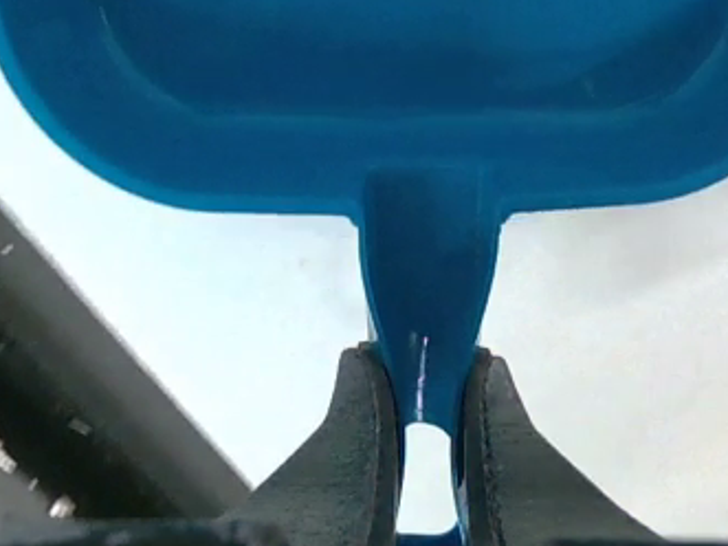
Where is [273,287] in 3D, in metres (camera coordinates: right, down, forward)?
(-0.018, 0.003, 0.182)

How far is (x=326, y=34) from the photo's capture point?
13.7 cm

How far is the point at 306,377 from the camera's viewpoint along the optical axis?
197 millimetres

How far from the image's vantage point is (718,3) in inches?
5.10

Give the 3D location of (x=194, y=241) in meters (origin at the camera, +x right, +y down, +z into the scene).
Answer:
(-0.033, -0.006, 0.175)

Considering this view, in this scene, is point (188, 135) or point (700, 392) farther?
point (700, 392)

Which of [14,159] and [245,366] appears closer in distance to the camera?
[14,159]

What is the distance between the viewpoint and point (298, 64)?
13.8cm

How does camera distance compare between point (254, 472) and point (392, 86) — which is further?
point (254, 472)

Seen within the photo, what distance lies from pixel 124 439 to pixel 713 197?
15.4 centimetres

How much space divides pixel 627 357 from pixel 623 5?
9.0 centimetres

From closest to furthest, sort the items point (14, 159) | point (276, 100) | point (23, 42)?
1. point (23, 42)
2. point (276, 100)
3. point (14, 159)

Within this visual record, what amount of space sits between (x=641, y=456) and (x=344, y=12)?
0.138 metres

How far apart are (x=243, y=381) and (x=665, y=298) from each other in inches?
3.78

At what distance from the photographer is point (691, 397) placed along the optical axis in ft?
0.662

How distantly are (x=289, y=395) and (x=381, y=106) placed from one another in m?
0.083

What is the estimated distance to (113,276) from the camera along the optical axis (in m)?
0.180

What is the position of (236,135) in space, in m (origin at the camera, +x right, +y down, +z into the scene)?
(-0.019, -0.021, 0.135)

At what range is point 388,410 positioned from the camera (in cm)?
11.8

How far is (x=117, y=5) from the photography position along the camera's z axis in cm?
13.6

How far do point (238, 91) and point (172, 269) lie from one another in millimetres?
52

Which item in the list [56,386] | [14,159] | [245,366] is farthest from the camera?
[56,386]

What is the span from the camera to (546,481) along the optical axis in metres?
0.092
